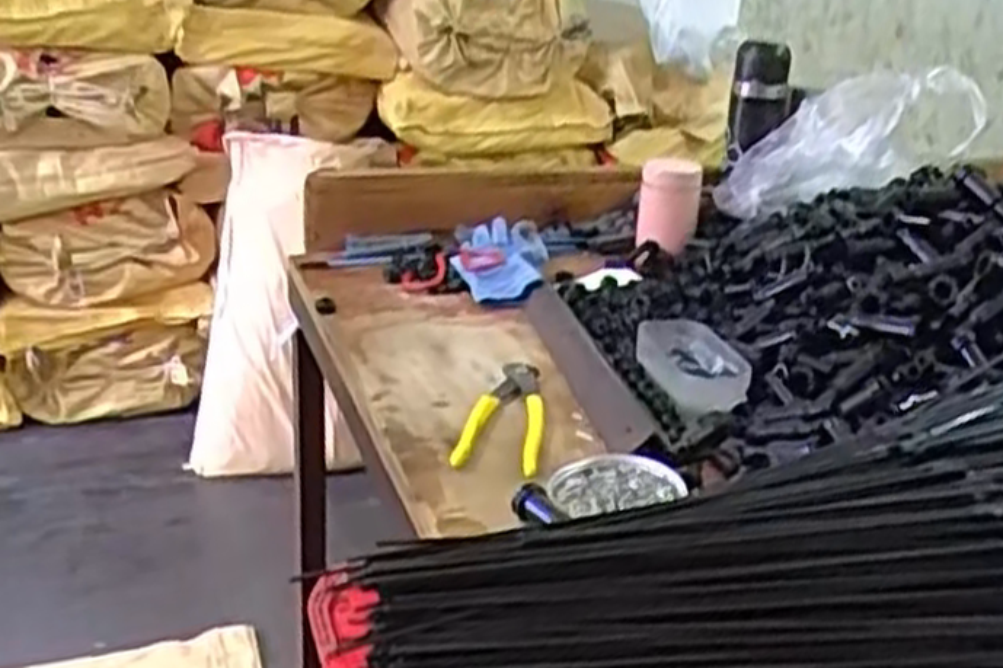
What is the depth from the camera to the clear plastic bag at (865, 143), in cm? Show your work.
Edge pixels: (713, 190), (987, 118)
Physical size across the line of sight: about 29.5 cm
Apparent size = sqrt((987 - 713)^2 + (190 - 118)^2) = 283 px
Focal length: about 1140 px
Depth = focal length * physical size / apparent size = 1140 * 29.5 / 283 = 118.8 cm
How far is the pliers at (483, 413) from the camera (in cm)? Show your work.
Edge pixels: (525, 362), (525, 478)
Physical size across the line of sight: about 8.8 cm
Apparent size = 478 - 362 = 116 px
Depth = focal length * physical size / apparent size = 1140 * 8.8 / 116 = 86.5 cm
